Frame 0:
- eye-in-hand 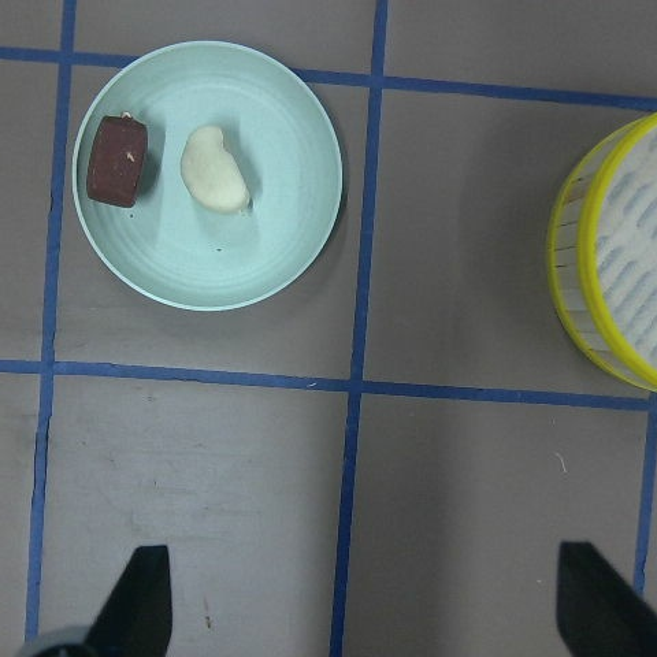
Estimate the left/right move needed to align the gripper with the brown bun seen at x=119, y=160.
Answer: It's 0.148 m to the left.
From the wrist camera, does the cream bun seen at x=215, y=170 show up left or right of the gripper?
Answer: Left, no doubt.
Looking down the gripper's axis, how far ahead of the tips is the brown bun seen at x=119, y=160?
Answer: Approximately 0.305 m.
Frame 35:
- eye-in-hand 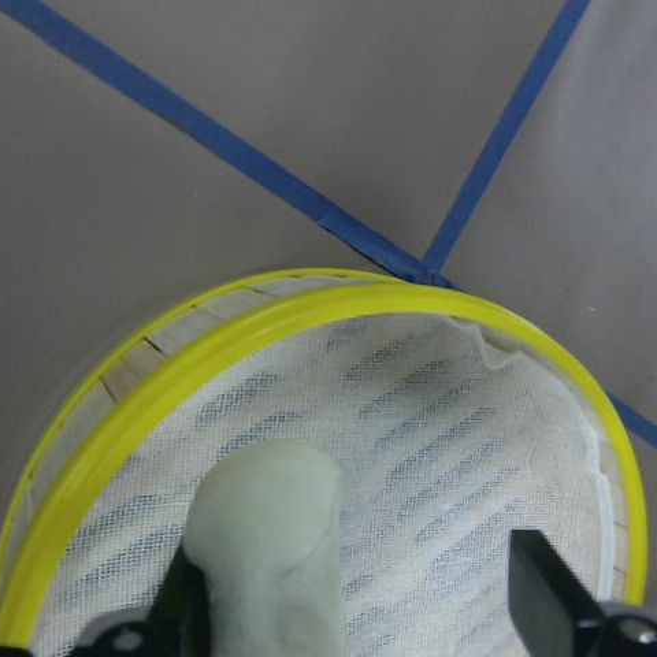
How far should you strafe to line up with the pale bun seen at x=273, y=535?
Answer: Looks like 0.021 m to the left.
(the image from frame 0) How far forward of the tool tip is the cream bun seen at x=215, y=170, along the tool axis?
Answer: Estimated 0.308 m.
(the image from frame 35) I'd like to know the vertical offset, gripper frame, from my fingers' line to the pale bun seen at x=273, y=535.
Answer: Move 0.015 m up.
